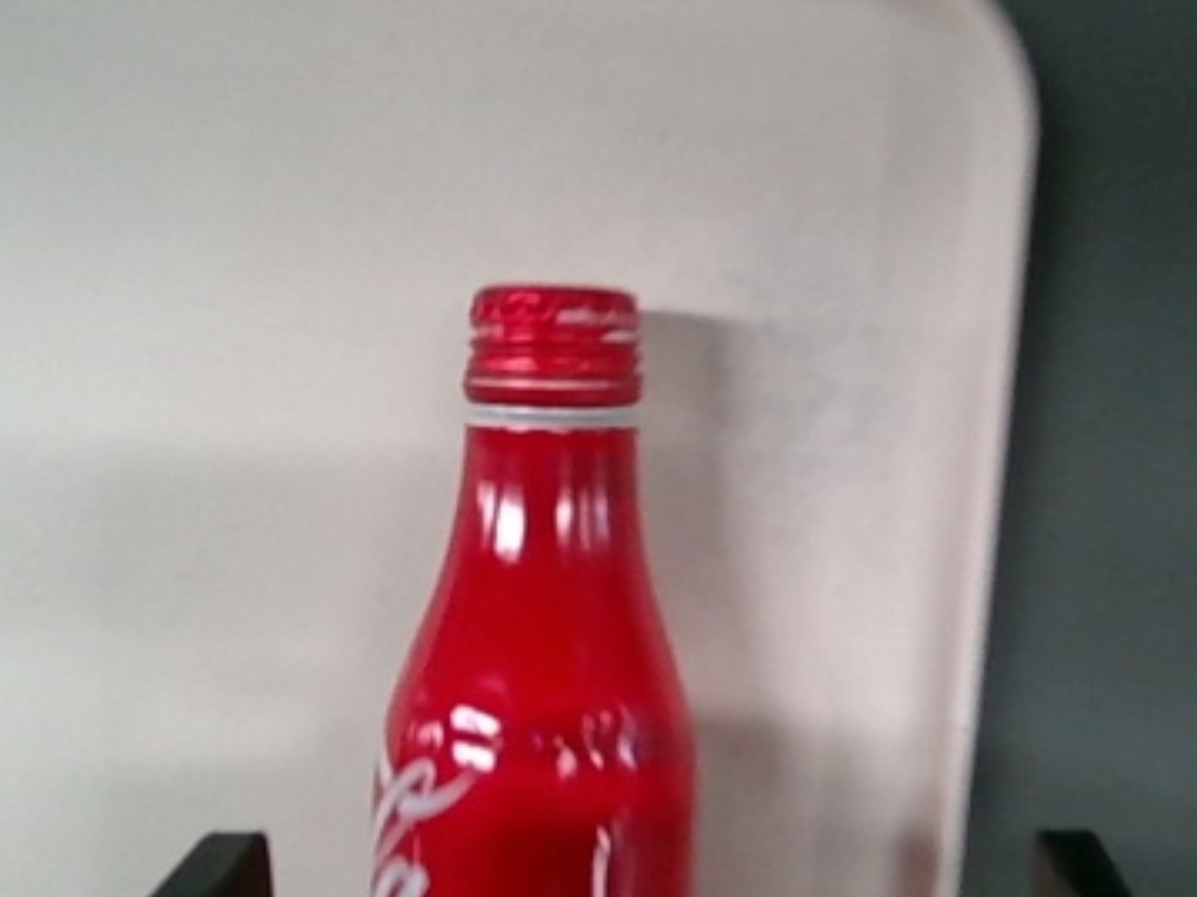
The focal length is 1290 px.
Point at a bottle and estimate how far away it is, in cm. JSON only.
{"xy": [538, 751], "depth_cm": 18.8}
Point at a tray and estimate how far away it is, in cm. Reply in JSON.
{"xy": [38, 281], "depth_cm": 25.4}
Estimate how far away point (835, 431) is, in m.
0.23
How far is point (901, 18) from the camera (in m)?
0.23
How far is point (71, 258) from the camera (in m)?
0.25
